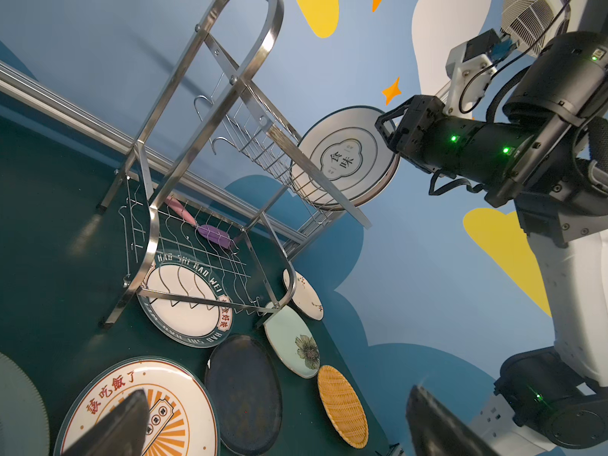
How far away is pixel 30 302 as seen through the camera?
262mm

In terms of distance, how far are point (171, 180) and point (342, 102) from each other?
609 mm

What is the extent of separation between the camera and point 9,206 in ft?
1.03

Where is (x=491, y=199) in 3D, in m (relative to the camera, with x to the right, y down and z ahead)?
(0.186, -0.024, 0.284)

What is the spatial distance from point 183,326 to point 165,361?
0.08 meters

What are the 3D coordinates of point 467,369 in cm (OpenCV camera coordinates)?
(44.8, 36.7, 72.7)

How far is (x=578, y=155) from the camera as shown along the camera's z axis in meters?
0.27

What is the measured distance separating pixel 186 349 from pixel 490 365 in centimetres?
77.2

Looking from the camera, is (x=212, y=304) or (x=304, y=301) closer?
(x=212, y=304)

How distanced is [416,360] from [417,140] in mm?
683

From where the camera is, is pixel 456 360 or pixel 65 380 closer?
pixel 65 380

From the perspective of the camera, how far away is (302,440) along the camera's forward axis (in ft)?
1.47

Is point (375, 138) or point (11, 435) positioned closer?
point (11, 435)

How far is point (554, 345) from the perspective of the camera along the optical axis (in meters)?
0.35

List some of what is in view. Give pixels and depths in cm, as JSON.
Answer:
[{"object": "pink-handled purple utensil", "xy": [210, 233], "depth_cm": 63.1}]

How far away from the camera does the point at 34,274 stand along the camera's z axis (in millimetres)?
283

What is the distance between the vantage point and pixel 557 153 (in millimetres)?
268

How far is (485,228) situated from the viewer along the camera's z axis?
79.7cm
